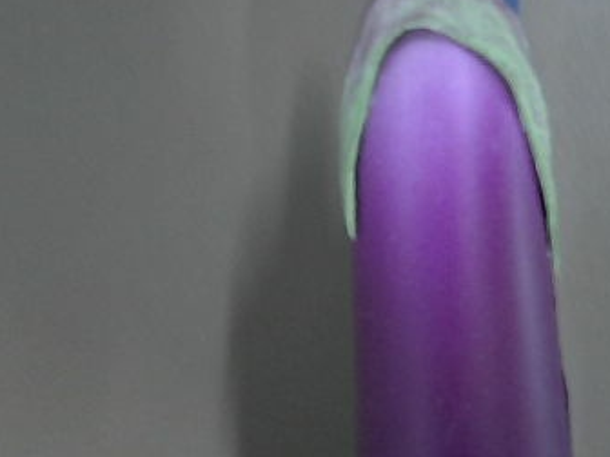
the spot at x=137, y=158 z-depth (cm): 21.1
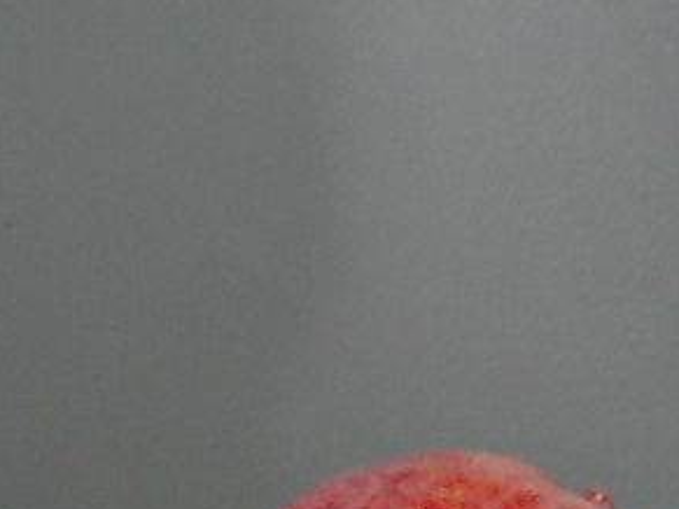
the spot at x=255, y=393 z-depth (cm): 33.6
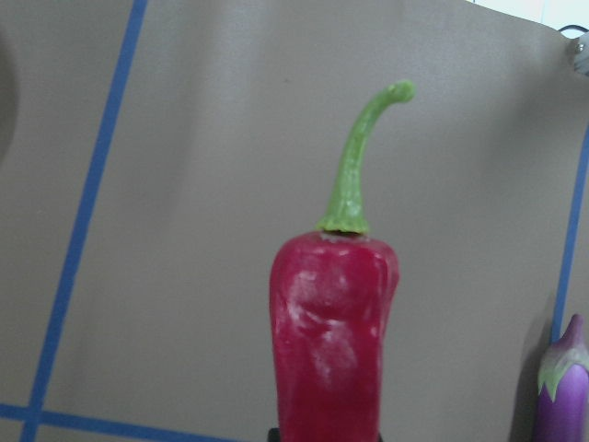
the spot at x=17, y=409 z-depth (cm): 29.5
